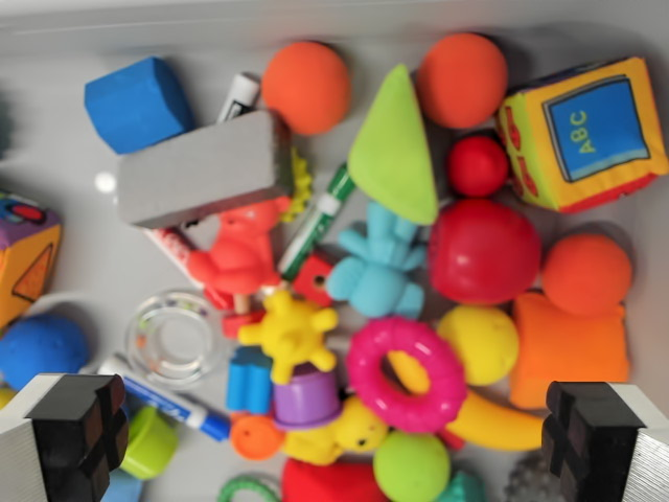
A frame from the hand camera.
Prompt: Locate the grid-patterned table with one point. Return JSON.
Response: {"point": null}

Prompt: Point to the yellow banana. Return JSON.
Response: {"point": [491, 420]}

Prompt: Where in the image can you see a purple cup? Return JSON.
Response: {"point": [306, 397]}

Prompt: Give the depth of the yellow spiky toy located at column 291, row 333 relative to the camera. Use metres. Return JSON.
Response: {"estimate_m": 0.387}

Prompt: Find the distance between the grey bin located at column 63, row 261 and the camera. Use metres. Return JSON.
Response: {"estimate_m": 0.428}

